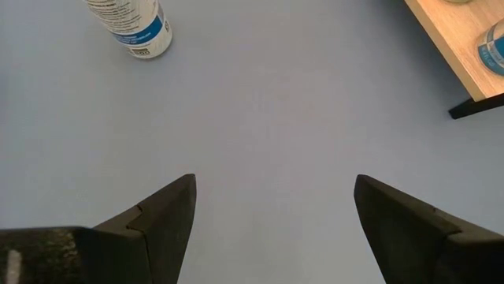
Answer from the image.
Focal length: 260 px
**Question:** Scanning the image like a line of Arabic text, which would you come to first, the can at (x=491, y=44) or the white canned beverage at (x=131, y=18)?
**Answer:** The can.

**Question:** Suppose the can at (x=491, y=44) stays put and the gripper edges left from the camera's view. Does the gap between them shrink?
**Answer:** No.

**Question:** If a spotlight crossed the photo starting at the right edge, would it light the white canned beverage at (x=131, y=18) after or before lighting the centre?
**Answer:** After.

